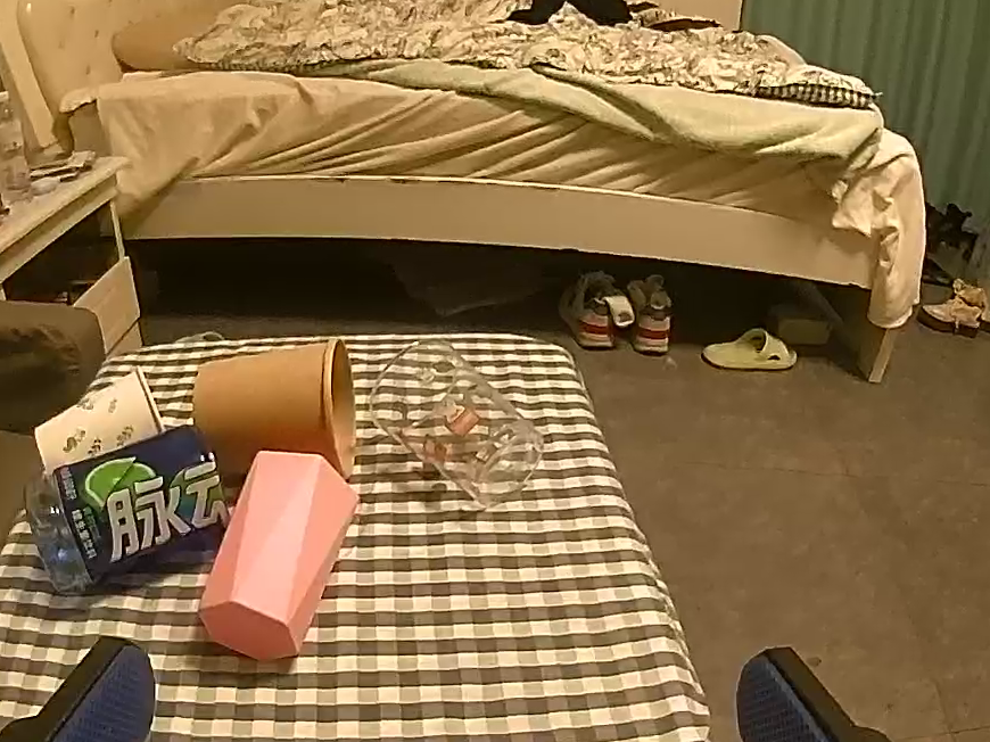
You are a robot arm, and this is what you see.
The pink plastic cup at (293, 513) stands 6 cm high.
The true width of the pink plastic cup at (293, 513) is 5 cm.
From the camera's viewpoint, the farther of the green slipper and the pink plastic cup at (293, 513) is the green slipper.
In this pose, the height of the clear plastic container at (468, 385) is 6 cm.
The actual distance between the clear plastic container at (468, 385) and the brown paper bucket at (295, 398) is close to 12 cm.
